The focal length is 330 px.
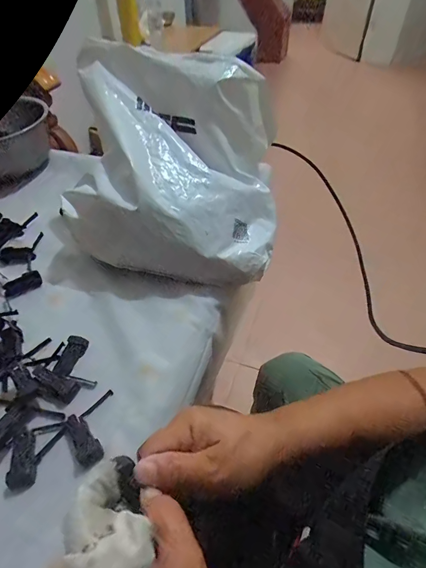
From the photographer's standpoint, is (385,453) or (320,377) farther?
(320,377)

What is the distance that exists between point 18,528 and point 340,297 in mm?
872

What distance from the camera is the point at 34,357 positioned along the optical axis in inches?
14.33

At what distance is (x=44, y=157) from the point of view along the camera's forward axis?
26.84 inches

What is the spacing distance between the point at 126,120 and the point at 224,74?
0.141 metres

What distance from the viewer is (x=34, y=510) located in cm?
27.5

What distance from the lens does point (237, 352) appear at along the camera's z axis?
986 mm

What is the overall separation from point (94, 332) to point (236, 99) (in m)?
0.358

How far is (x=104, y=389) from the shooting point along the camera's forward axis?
0.342m

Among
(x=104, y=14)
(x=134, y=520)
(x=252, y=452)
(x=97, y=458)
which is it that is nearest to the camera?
(x=134, y=520)

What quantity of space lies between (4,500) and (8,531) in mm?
26

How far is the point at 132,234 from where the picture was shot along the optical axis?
1.342 feet

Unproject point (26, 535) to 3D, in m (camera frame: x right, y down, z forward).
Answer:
(-0.151, 0.205, 0.263)

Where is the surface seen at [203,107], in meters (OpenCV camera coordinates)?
(-0.012, -0.234, 0.442)

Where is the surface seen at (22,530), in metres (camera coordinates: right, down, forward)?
(-0.155, 0.202, 0.265)

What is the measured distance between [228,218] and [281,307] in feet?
2.158

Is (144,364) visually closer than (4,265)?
Yes

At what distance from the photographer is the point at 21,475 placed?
28.7 cm

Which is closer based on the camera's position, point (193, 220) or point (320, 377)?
point (193, 220)

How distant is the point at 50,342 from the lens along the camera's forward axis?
0.379m

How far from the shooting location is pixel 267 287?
100.5cm

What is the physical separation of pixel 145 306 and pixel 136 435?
154 millimetres

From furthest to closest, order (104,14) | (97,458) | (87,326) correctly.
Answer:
(104,14), (87,326), (97,458)
